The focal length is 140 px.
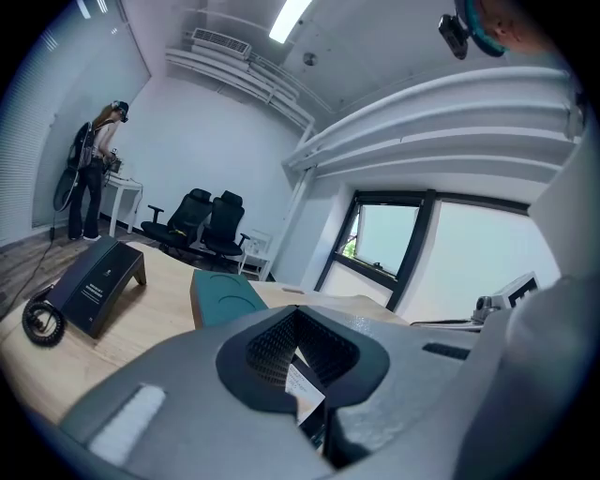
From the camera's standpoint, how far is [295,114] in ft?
6.229

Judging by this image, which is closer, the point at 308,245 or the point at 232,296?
the point at 232,296

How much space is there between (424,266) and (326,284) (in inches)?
45.13

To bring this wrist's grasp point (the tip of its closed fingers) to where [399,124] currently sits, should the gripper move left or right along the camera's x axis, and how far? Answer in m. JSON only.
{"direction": "right", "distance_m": 0.735}

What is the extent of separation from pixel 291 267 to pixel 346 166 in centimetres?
158.2

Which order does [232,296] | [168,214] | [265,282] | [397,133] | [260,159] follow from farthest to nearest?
[260,159], [168,214], [397,133], [265,282], [232,296]

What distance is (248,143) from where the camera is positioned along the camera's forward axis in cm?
201.5

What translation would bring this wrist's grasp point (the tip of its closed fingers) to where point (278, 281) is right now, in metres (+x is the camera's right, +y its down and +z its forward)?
(-0.326, 0.655, 2.089)

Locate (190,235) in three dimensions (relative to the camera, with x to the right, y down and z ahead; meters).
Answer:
(-1.221, -0.022, 1.376)

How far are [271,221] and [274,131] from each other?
64.39 inches

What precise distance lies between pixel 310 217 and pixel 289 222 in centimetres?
35.4

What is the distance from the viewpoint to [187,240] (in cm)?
137.5

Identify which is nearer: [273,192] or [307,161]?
[307,161]

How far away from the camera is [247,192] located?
219.4cm

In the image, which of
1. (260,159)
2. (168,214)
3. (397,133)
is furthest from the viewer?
(260,159)

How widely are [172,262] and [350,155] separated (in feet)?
5.922

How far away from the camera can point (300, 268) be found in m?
1.824

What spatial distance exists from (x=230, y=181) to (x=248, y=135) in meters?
0.849

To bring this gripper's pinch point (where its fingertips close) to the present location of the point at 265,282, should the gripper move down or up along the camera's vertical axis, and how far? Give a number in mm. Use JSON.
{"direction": "down", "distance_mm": 145}

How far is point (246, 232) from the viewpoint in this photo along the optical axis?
231.8cm

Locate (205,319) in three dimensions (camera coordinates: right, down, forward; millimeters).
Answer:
(-156, 137, 193)

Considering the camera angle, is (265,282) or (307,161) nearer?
(265,282)

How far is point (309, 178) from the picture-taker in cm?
209.3

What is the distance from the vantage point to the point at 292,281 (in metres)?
1.885

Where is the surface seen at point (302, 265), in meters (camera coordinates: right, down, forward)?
(0.047, 0.364, 1.800)

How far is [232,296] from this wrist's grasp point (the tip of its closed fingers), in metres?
0.257

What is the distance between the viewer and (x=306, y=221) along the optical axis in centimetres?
209.3
